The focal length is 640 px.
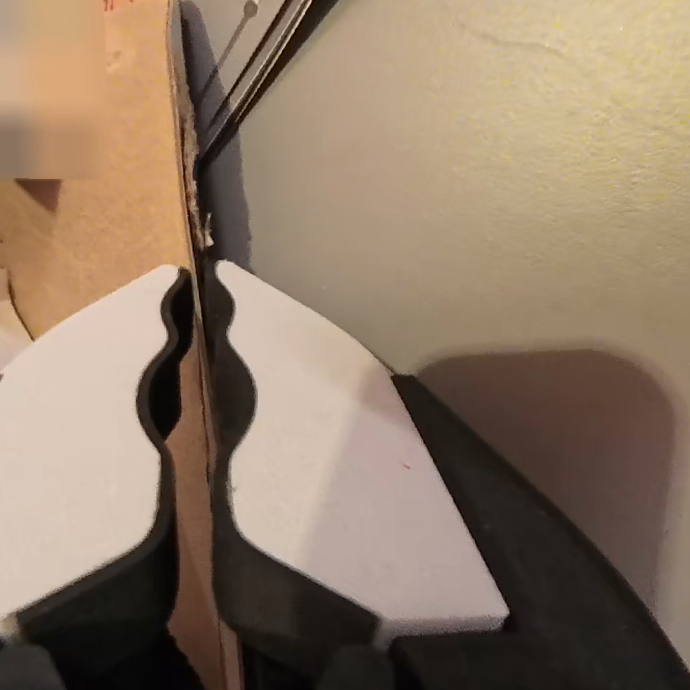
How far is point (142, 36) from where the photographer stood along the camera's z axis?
0.133 m

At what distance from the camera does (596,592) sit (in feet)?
0.245

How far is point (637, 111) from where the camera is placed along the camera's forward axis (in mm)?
126

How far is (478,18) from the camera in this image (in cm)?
13.0

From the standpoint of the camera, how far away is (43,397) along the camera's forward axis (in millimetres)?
83

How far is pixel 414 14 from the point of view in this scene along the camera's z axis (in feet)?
0.433

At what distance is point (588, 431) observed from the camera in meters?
0.136

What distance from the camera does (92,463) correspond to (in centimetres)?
7.5
